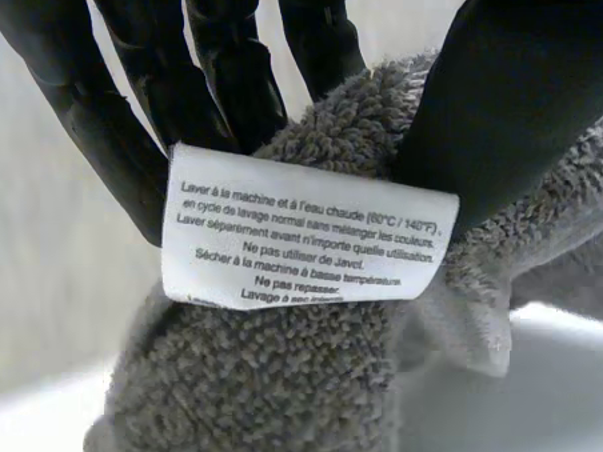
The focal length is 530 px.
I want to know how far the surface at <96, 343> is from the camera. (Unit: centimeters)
Approximately 57.0 cm
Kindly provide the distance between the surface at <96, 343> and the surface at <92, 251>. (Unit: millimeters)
Approximately 102 mm
